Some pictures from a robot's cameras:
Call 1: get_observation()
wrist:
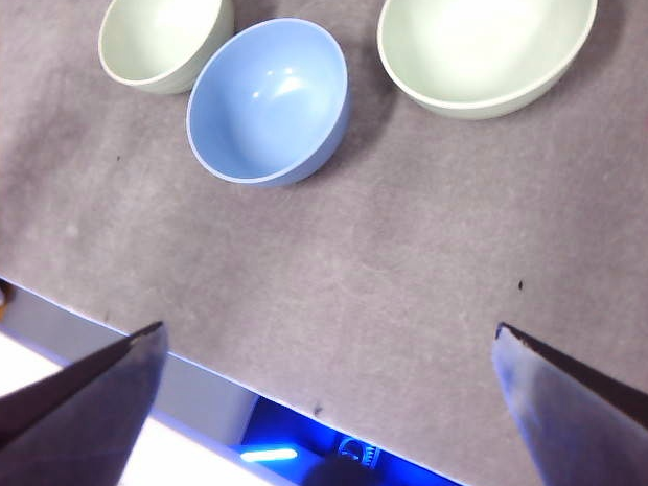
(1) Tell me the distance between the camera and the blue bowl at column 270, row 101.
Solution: 16.4 inches
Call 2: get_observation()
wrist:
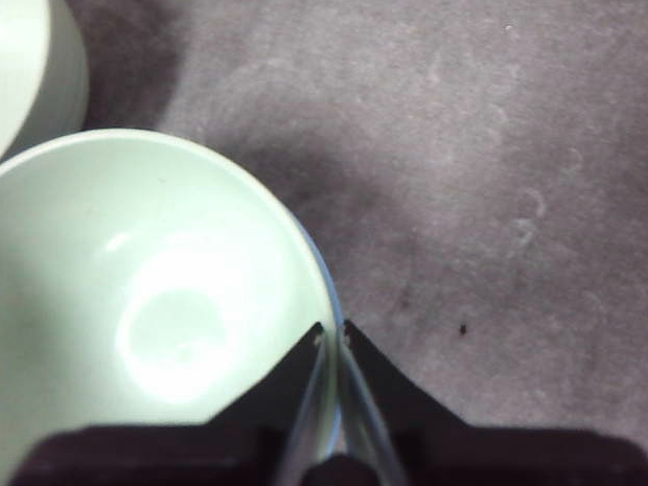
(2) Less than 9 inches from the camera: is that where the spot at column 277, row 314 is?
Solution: yes
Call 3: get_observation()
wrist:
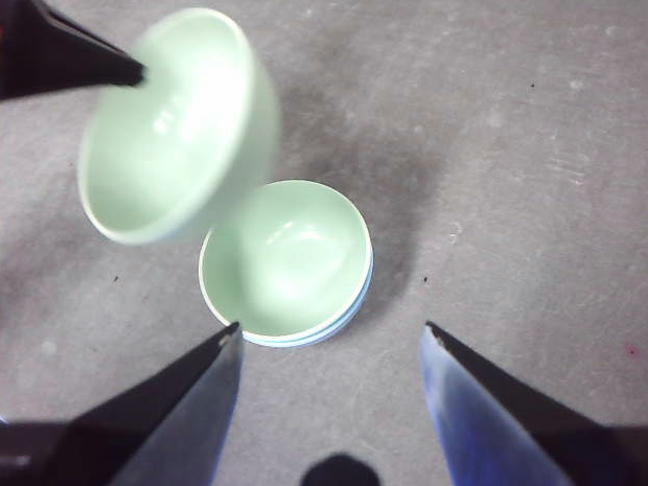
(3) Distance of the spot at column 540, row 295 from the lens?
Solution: 14.7 inches
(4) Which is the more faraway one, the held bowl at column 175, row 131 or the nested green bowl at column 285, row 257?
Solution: the nested green bowl
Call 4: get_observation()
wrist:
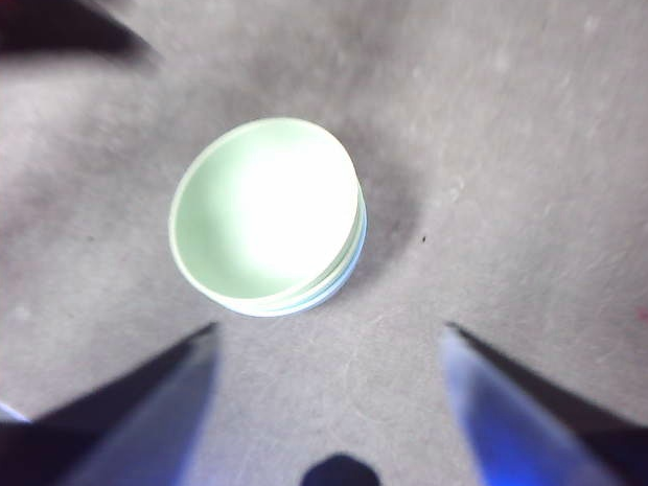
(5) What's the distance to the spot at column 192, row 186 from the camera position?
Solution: 13.4 inches
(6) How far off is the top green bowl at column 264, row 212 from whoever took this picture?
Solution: 15.2 inches
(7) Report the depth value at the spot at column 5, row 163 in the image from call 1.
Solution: 21.4 inches
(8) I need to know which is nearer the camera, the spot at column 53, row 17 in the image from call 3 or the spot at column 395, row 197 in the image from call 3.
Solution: the spot at column 53, row 17 in the image from call 3
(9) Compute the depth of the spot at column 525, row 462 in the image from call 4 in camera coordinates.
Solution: 3.8 inches
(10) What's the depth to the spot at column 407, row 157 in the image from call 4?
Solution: 15.8 inches
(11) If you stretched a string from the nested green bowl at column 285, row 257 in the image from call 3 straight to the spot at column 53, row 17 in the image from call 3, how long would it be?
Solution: 9.6 inches
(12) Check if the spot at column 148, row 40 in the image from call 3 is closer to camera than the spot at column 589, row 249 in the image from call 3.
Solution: yes
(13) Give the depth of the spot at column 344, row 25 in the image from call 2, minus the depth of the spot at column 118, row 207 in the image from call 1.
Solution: -9.7 inches
